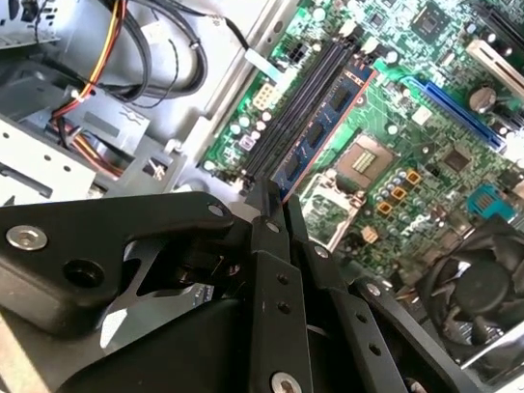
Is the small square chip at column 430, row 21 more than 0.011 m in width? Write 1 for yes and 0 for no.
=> 1
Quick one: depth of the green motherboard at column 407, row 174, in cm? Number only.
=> 33.9
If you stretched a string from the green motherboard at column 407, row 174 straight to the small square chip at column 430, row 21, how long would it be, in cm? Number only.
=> 12.2
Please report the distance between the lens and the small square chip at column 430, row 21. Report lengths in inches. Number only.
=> 11.0
